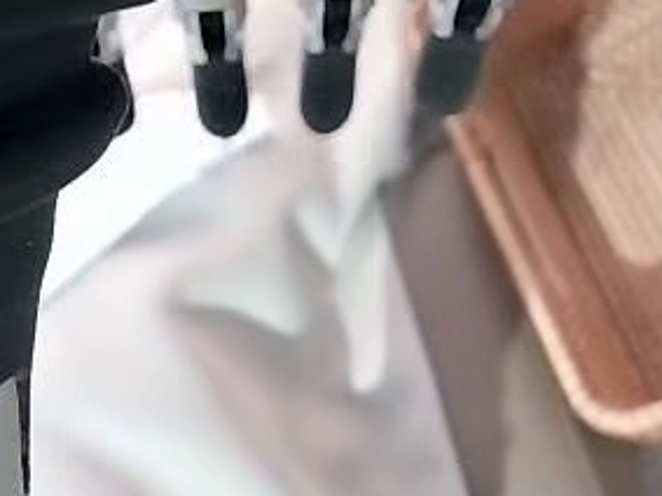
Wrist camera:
What is the depth value of point (347, 237)? About 0.439 m
Between point (557, 153) and point (515, 459), which is further from where the shot was taken? Point (557, 153)
Distance from point (347, 237) to point (515, 459)? About 0.152 m
How much further from the lens than point (616, 494) is point (520, 80)? About 0.149 m
Find the depth of point (398, 377). About 0.410 m
